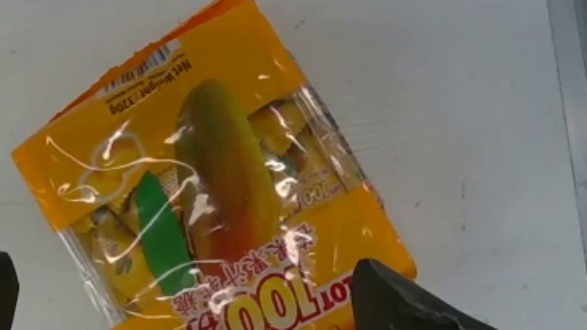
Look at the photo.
Looking through the camera, the orange-yellow pouch seen at (199, 182) is about 27.7 cm away.
